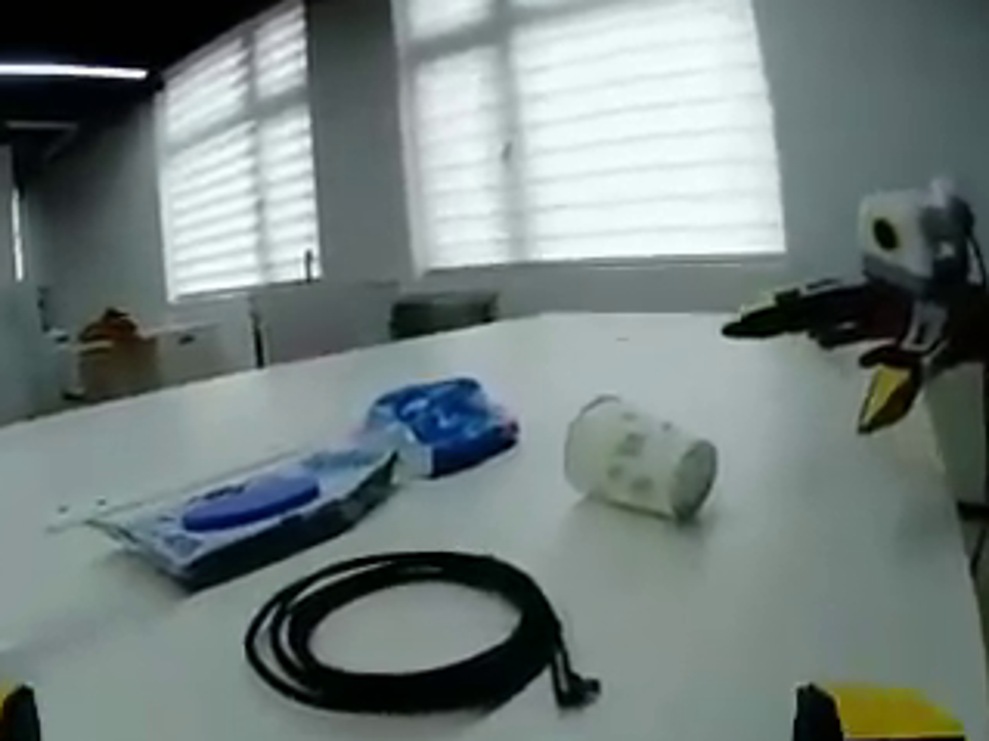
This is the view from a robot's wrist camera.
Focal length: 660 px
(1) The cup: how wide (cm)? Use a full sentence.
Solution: In reality, the cup is 5.9 centimeters wide.
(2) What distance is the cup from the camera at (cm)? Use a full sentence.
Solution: In camera coordinates, the cup has a depth of 39.1 centimeters.
